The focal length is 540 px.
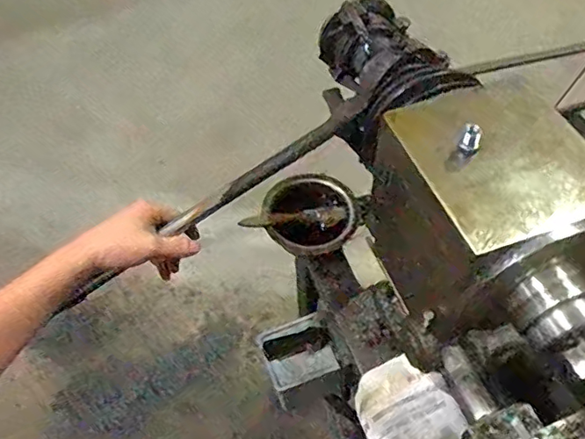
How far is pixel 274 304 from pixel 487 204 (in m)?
1.155

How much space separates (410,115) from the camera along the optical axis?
50.6 cm

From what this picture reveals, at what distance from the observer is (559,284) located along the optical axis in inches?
17.69

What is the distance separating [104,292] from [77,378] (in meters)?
0.253

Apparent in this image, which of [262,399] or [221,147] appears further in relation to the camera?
[262,399]

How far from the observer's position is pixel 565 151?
48.3cm

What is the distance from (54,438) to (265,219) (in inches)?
37.18

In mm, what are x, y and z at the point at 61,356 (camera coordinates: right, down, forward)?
(-630, 373, 1469)

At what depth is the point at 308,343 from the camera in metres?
0.750

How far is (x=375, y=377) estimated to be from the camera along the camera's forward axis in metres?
0.669

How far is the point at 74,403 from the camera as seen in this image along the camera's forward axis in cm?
135.2

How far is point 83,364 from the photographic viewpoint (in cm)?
141.3

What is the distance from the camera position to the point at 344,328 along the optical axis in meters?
0.733

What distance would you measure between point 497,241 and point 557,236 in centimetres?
5.0

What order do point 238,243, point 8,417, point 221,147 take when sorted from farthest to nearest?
point 238,243, point 8,417, point 221,147

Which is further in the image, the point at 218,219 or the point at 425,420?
the point at 218,219

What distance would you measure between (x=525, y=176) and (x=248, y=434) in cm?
106.2

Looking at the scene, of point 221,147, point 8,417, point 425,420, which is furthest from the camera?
point 8,417

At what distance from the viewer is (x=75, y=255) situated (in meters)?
0.492

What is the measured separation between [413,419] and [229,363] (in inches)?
34.38

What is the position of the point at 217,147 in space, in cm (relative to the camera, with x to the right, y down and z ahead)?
(-10.1, -9.6, 72.0)

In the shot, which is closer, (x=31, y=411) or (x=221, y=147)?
(x=221, y=147)

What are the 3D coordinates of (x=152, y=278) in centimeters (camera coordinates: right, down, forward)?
(-40.8, 17.3, 156.3)
